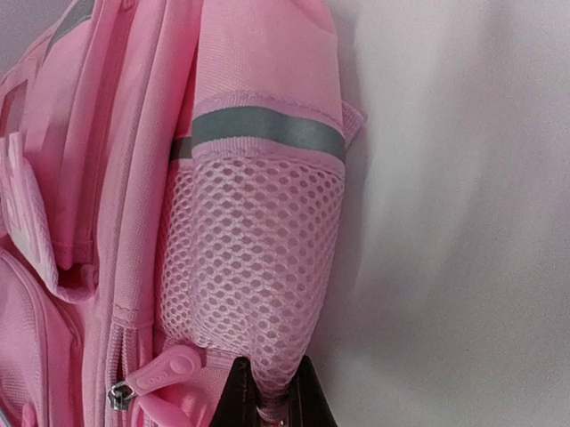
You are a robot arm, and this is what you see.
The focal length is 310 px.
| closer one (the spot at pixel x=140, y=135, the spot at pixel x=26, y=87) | The spot at pixel x=140, y=135 |
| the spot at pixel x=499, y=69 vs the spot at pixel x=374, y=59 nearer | The spot at pixel x=499, y=69 |
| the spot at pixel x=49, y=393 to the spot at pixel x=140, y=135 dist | 0.12 meters |
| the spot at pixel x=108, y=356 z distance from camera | 0.09 meters |
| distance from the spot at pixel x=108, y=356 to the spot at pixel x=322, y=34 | 0.14 meters |
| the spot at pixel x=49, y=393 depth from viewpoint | 0.10 meters |
